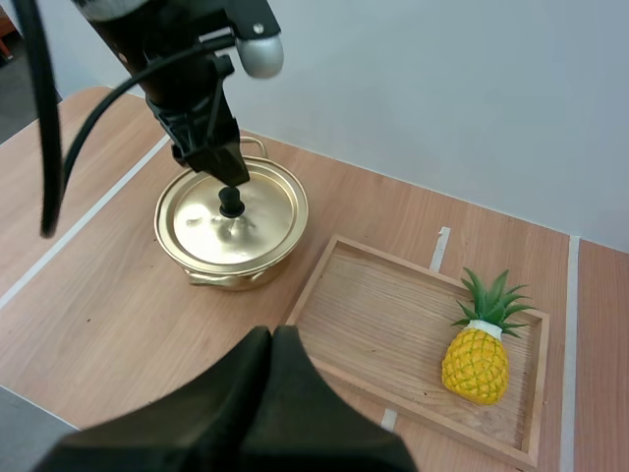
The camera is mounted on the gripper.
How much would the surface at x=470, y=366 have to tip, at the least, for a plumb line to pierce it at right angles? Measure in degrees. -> 26 degrees
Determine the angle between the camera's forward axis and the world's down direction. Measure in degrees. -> 36 degrees
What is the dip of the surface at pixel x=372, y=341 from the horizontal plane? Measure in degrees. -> 1 degree
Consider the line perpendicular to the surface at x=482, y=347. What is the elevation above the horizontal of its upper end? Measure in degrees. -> 80 degrees
